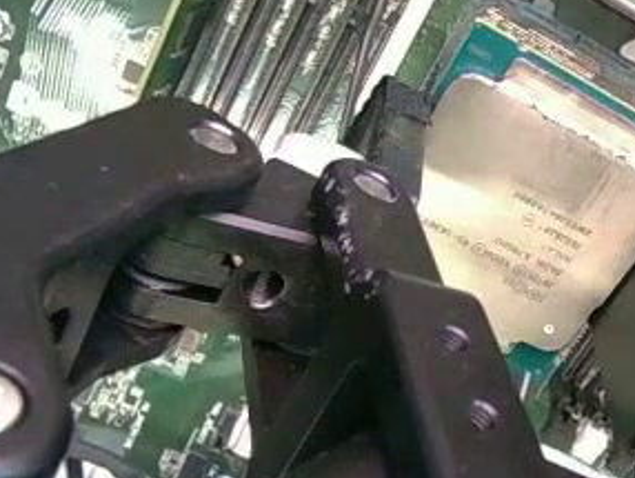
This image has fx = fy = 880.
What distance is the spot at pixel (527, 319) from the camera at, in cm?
~15.4 cm

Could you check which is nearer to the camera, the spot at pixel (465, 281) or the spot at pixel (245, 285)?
the spot at pixel (245, 285)

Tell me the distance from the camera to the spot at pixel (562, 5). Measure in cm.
~19.8 cm

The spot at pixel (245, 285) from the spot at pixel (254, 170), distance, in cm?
~1.4 cm

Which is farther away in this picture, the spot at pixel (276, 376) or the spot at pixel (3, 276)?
the spot at pixel (276, 376)

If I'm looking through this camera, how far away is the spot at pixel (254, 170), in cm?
~11.0 cm

